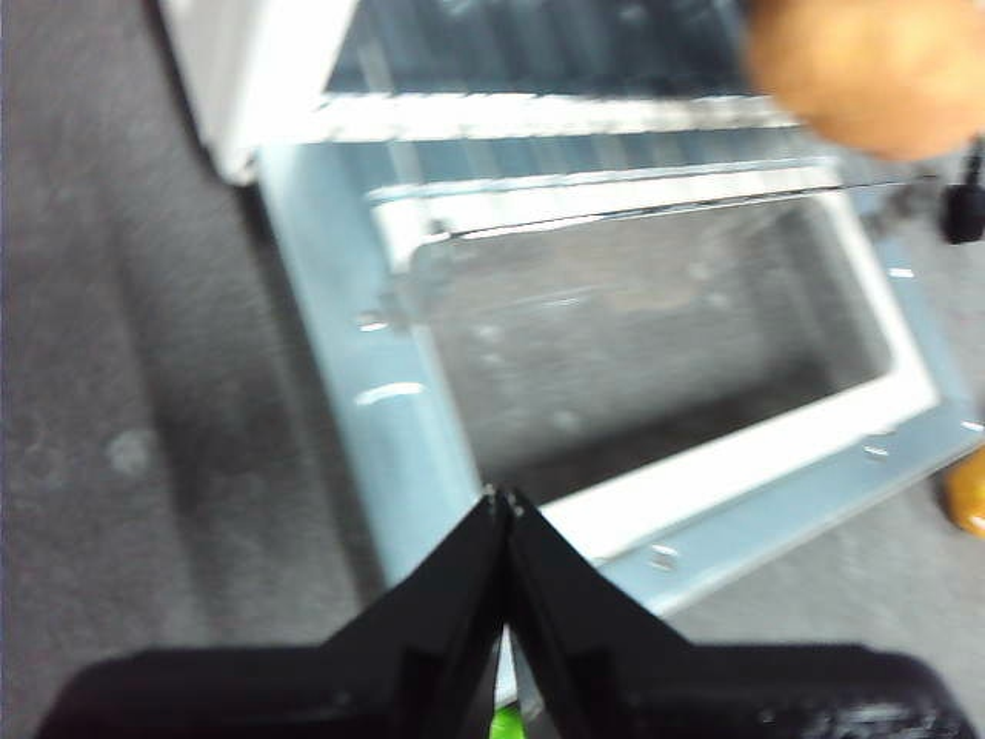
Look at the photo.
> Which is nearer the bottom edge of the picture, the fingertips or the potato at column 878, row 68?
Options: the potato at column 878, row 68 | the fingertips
the fingertips
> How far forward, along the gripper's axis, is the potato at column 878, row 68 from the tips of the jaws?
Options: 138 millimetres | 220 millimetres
138 millimetres
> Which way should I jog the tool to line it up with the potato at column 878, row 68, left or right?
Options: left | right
right
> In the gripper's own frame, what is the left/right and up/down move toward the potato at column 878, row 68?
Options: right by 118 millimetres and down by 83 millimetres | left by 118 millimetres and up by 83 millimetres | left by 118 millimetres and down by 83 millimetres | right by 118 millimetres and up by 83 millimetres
right by 118 millimetres and up by 83 millimetres
